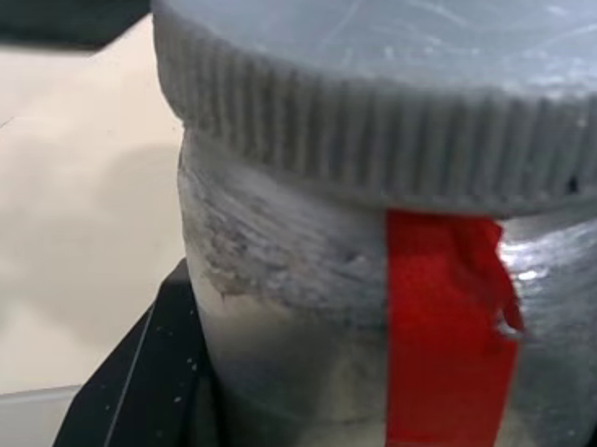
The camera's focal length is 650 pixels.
Between point column 49, row 127 and the jar located at column 378, row 400, the distance is 0.386 meters.
For the jar located at column 378, row 400 versus point column 49, row 127, the deeper object is point column 49, row 127.
From the viewpoint of this photo, point column 353, row 421 is 0.058 meters away.
Comparing point column 7, row 187 and point column 101, row 399, the more distant object is point column 7, row 187.
Depth-wise, point column 67, row 330 exceeds point column 191, row 374 by 0.201 meters.
